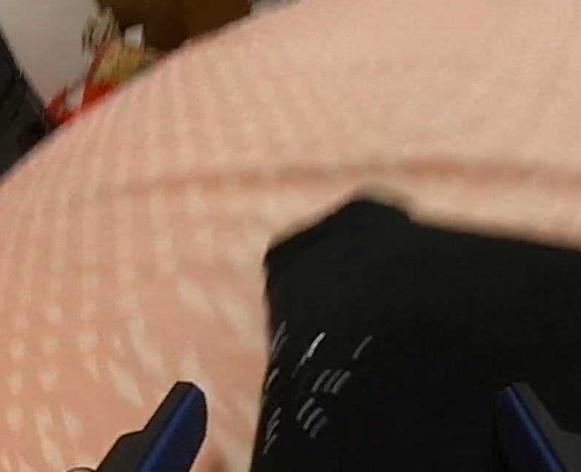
Is it the case that the bed sheet at (x=289, y=99) lies farther from the camera than pixel (x=521, y=23)? (yes/no) -> No.
Is it the case that pixel (x=160, y=127) lies farther from the camera than pixel (x=174, y=197)? (yes/no) -> Yes.
Is it the case that pixel (x=2, y=371) lies farther from the camera than pixel (x=352, y=439)? (yes/no) -> Yes.
Is it the case that pixel (x=275, y=350) lies farther from the camera than pixel (x=22, y=87)? (yes/no) -> No.
Can you measure pixel (x=174, y=197) to the bed sheet at (x=289, y=99)? -> I'd say 104 mm.
